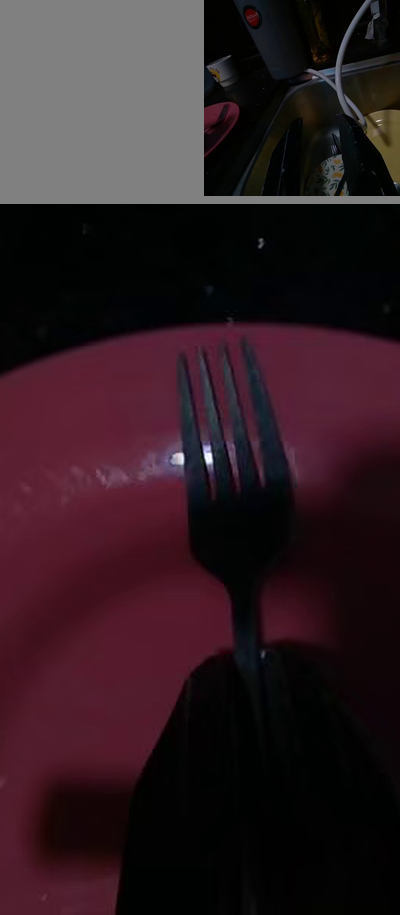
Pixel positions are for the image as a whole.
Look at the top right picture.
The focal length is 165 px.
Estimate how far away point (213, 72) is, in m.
0.51
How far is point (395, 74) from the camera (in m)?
0.36
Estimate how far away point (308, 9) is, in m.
0.38
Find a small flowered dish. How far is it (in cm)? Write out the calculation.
Position in the image: (326, 181)
Edges: (314, 171), (339, 182)
Apparent span = sqrt((339 - 314)^2 + (182 - 171)^2) = 27 px
Real span ≈ 6.3 cm
Distance from the camera = focal length * real span / apparent span = 165 * 6.3 / 27 = 38.5 cm
